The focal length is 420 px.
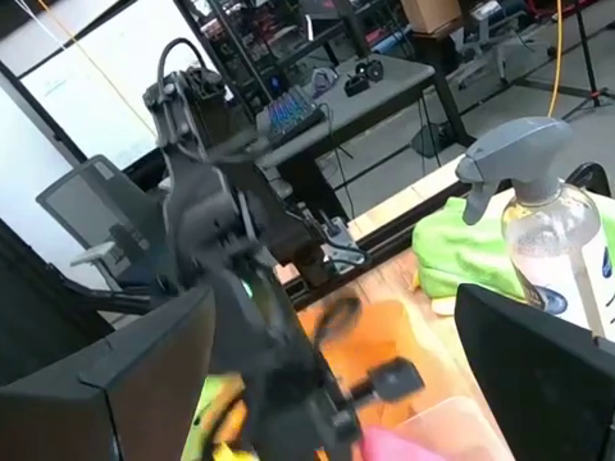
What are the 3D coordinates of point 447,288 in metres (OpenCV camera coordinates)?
(0.193, 0.080, 0.574)

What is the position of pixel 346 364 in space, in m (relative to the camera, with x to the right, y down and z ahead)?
(0.054, 0.186, 0.577)

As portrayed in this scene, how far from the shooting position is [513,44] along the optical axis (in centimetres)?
339.8

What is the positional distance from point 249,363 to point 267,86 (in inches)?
136.10

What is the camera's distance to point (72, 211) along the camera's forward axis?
228.3cm

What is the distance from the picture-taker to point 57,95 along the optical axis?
316.0 centimetres

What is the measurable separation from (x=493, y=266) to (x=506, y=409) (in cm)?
49.0

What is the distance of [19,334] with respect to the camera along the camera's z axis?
87.2cm

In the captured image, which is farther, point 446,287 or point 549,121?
point 446,287

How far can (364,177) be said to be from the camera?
119.32 inches

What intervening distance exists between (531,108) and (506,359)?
124.89 inches

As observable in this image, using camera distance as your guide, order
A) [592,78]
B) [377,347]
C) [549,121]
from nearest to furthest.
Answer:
[549,121] < [377,347] < [592,78]

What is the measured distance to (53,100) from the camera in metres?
3.166

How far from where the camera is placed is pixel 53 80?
3.133 m

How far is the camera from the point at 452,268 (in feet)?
1.885

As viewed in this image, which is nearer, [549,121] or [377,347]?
[549,121]

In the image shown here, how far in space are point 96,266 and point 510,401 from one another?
2419mm

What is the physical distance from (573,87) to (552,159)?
298.1 centimetres

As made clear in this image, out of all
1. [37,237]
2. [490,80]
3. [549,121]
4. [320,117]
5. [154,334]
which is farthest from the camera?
[490,80]

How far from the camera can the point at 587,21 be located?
3289 millimetres

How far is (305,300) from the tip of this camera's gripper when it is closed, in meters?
0.617

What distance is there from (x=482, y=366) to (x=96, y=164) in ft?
9.045

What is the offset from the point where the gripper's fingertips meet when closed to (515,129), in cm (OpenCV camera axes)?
(14.5, -9.3, 19.8)

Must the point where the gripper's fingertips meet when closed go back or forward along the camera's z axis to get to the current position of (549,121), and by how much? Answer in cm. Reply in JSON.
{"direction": "forward", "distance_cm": 19.3}

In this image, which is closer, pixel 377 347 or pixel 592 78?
pixel 377 347

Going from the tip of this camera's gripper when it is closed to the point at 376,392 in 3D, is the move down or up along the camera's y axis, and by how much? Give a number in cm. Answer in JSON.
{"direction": "down", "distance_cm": 9.9}

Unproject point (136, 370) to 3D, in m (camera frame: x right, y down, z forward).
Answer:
(-0.027, 0.022, 0.065)
